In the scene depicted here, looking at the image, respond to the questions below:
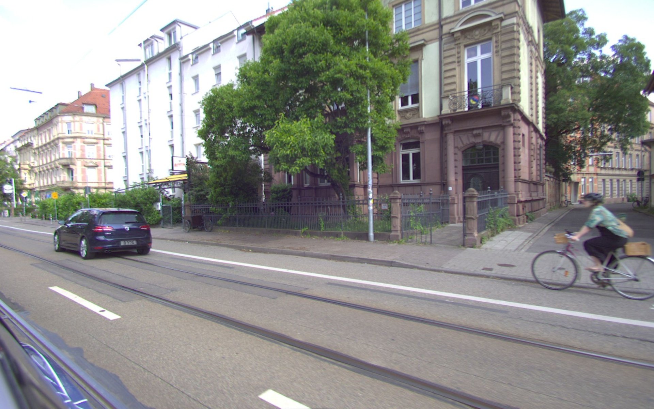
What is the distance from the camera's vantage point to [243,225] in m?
17.8

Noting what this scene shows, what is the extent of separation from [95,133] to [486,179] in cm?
5964

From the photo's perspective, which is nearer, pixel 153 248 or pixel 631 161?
pixel 153 248

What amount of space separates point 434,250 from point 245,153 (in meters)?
8.25

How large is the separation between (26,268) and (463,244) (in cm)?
1248

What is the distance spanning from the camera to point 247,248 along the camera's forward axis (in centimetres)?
1249

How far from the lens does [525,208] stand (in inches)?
580

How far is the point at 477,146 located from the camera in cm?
1531

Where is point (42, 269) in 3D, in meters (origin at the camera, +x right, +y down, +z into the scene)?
(-7.02, 1.62, 8.54)

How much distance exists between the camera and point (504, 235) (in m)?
12.0

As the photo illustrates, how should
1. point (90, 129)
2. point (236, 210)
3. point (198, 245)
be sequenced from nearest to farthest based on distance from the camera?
point (198, 245) → point (236, 210) → point (90, 129)

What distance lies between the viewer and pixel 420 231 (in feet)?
42.3

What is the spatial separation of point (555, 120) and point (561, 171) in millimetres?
5885

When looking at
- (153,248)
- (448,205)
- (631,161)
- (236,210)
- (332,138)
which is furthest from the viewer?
(631,161)

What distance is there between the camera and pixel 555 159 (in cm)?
3162

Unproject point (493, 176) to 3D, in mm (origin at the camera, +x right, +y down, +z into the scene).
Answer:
(7649, -1185, 15144)

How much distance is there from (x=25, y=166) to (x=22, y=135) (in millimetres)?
12138

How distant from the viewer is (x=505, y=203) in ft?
44.8

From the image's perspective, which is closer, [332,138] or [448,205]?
[332,138]

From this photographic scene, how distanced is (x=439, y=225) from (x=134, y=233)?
11.2m

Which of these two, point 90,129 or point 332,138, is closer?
point 332,138

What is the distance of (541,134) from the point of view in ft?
66.2

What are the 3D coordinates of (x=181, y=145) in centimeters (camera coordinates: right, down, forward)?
(-1286, -510, 3101)
